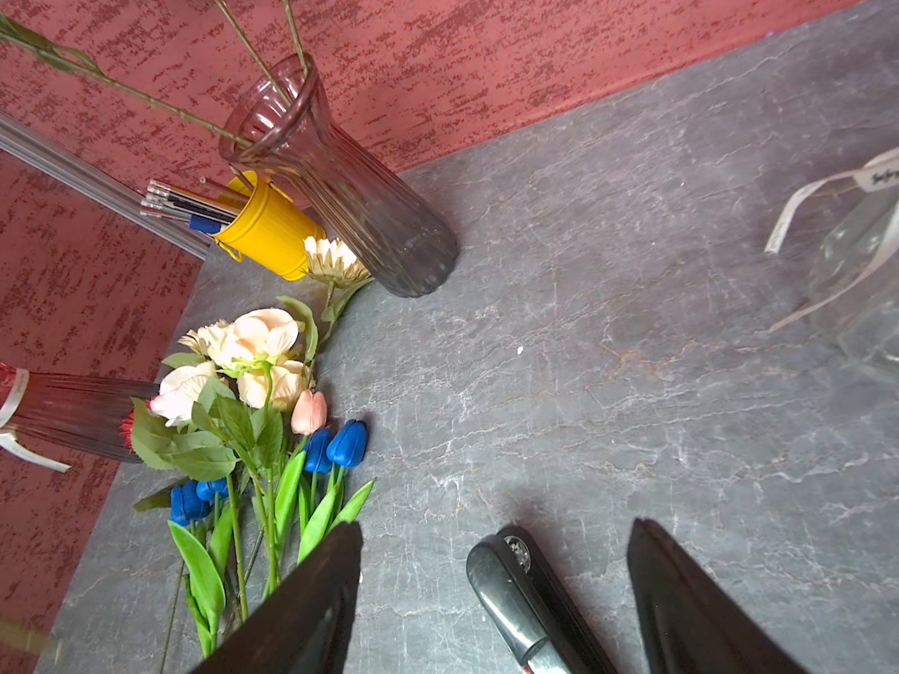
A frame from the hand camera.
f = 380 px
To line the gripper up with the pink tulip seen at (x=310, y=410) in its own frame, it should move 19.7 cm left and 17.0 cm down.
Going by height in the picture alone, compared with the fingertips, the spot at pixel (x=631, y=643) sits lower.
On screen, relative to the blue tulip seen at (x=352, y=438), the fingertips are lower.
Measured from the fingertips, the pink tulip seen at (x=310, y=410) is 37.3 cm away.
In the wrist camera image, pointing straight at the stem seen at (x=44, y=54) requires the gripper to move up.
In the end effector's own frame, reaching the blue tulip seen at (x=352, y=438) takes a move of 13.9 cm left, 17.0 cm down and 22.7 cm forward.
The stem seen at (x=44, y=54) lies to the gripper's left.
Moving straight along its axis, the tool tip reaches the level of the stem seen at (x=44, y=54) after 22.8 cm.
